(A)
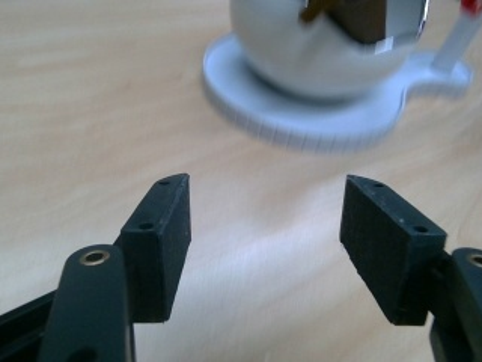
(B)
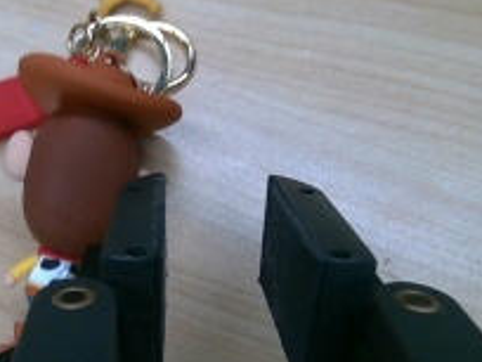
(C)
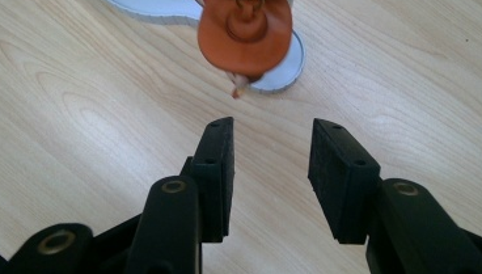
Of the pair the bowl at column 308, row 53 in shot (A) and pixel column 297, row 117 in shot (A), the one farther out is pixel column 297, row 117 in shot (A).
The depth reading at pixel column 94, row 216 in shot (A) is 174 mm.
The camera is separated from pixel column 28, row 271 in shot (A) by 149 mm.
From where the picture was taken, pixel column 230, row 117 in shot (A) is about 240 mm away.
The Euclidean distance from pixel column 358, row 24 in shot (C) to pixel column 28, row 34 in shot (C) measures 288 mm.
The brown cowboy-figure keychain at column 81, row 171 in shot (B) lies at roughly 92 mm from the camera.
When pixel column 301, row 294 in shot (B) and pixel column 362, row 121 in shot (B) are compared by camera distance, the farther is pixel column 362, row 121 in shot (B).
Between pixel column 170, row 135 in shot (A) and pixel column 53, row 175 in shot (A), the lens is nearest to pixel column 53, row 175 in shot (A).
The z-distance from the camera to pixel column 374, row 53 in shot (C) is 236 mm.
